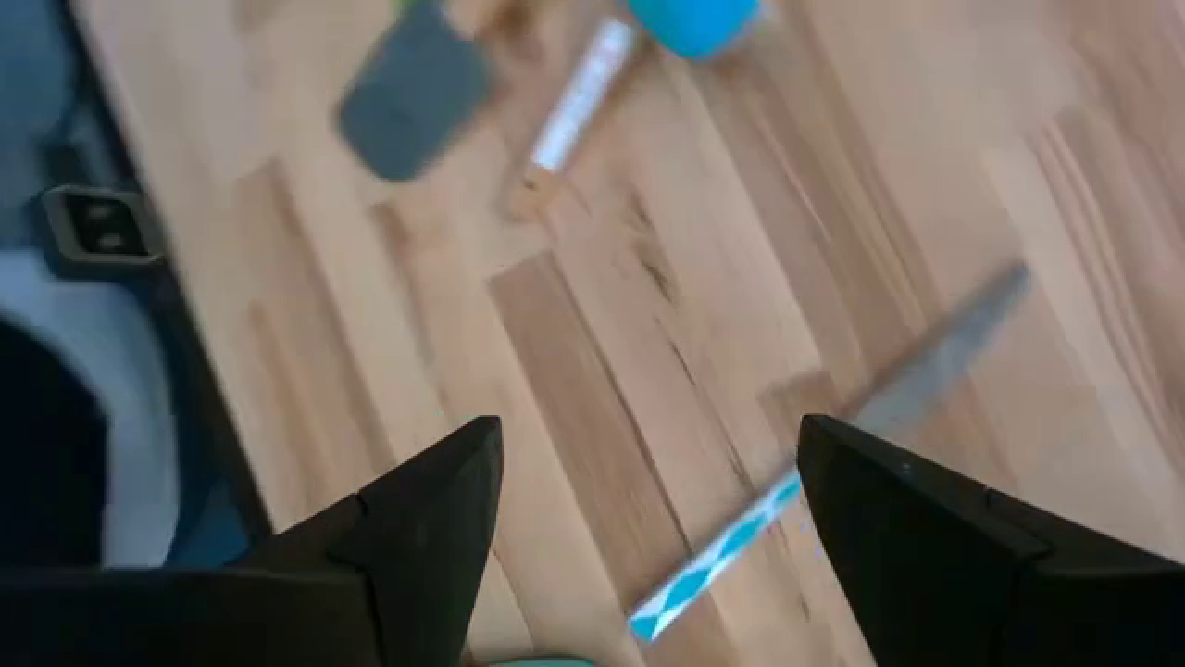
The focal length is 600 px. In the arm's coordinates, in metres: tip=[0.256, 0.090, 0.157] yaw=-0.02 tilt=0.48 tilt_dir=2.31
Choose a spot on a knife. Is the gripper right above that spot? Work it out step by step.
Knife: at (902, 399)
Going straight down, the gripper lands at: (755, 371)
Offset right in the picture ~ 0.060 m
Offset up in the picture ~ -0.011 m
Picture right, in the arm's axes = (cos(yaw), sin(yaw)) = (cos(-0.02), sin(-0.02)) = (1.000, -0.020)
Picture up, in the arm's axes = (-sin(yaw), cos(yaw)) = (0.020, 1.000)
Move = offset right * picture right + offset up * picture up = 0.060 * (1.000, -0.020) + (-0.011) * (0.020, 1.000) = (0.060, -0.012) m
Goal = tip + move = (0.256, 0.090) + (0.060, -0.012) = (0.316, 0.078) m
Distance to move = sqrt(0.060**2 + (-0.012)**2) = 0.061 m
Lined up (within 0.02 m)? 0.061 >= 0.02, so no
